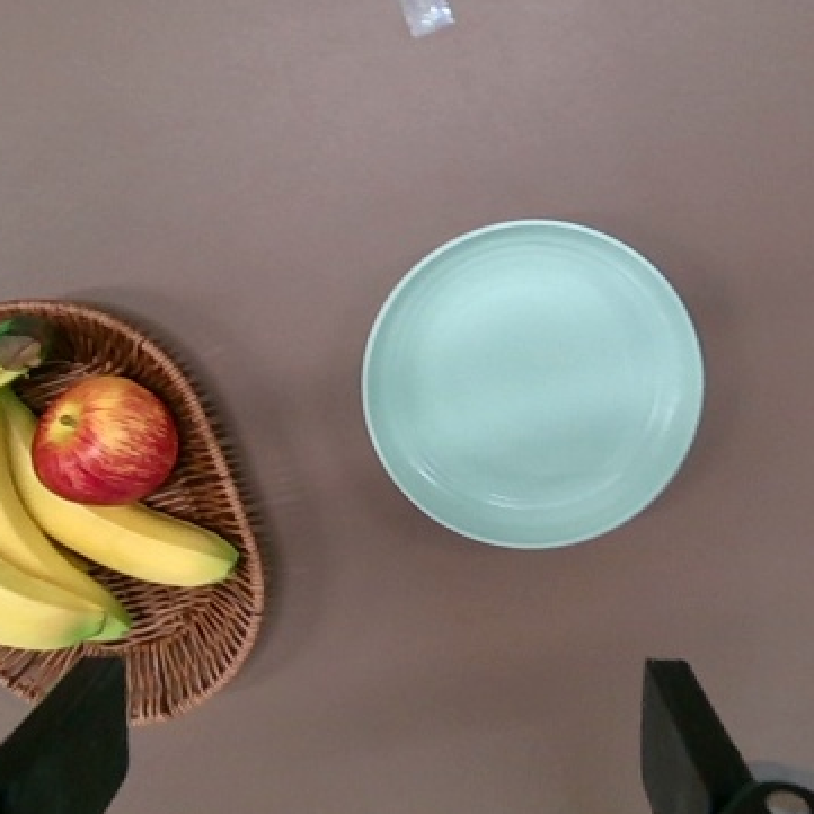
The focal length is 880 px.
the red-yellow apple aperture needed:
0.076m
the pale mint-green plate range from camera:
0.531m
the red-yellow apple depth estimate:
0.476m
the pale mint-green plate physical width:
0.197m
the yellow banana at pixel [131, 540] range from camera:
0.512m
